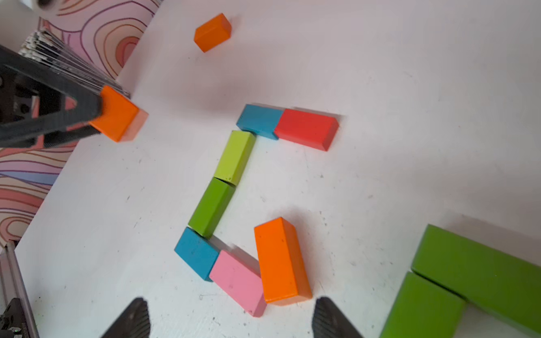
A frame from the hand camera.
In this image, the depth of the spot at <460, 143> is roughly 23 centimeters.
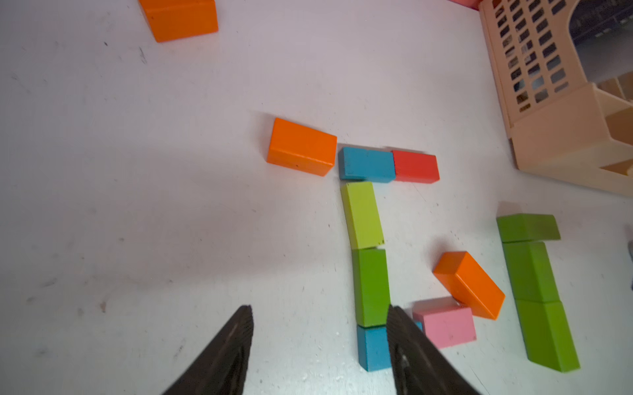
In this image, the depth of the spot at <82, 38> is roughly 19 centimeters.
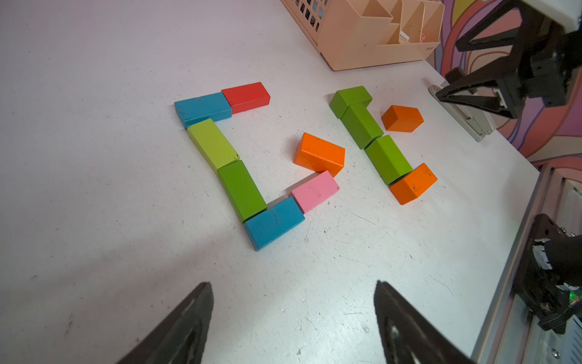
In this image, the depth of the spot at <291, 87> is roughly 33 centimeters.
